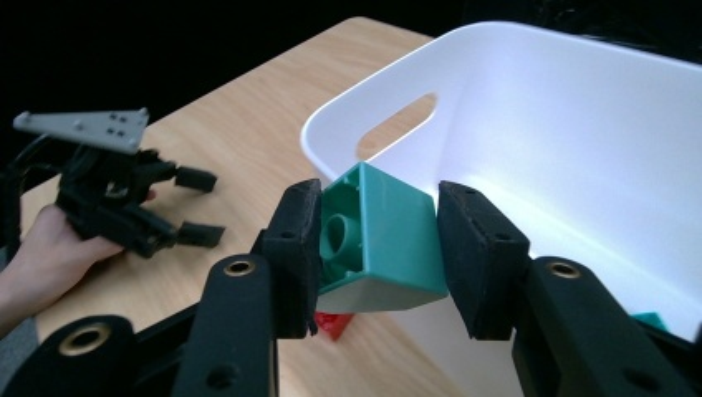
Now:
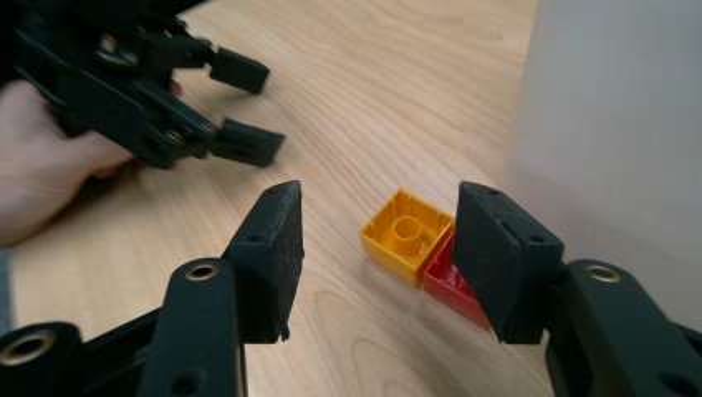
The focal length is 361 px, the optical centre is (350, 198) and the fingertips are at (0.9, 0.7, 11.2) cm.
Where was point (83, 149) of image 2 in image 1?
[93, 247]
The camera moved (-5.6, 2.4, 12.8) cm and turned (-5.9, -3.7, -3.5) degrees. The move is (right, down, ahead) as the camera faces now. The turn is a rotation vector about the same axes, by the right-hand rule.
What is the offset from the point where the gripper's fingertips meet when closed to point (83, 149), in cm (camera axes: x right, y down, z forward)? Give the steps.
Same point in image 1: (93, 247)
Lens distortion: small
With the camera's turn undone = (93, 247) rotated by (5.9, 3.7, 3.5) degrees = (127, 194)
Parallax in y = 194 − 149 = 45 px
Pixels from centre = 194 − 198 = -4 px
Depth = (focal length × move down − pixels from centre × move ahead) ÷ parallax = (361 × 2.4 − (-4) × 12.8) ÷ 45 = (866.4 − (-51.2)) ÷ 45 = 917.6 ÷ 45 = 20.4 cm
Right of the camera = (x − centre x) × depth ÷ focal length = (83 − 350) × 20.4 ÷ 361 = -15.1 cm
Down from the camera = (y − centre y) × depth ÷ focal length = (149 − 198) × 20.4 ÷ 361 = -2.8 cm
From the fingertips = (right, down, depth) − fingertips = (-15.1, -2.8, 20.4) − (0.9, 0.7, 11.2) = (-16.0, -3.5, 9.2) cm
Between the fingers? no
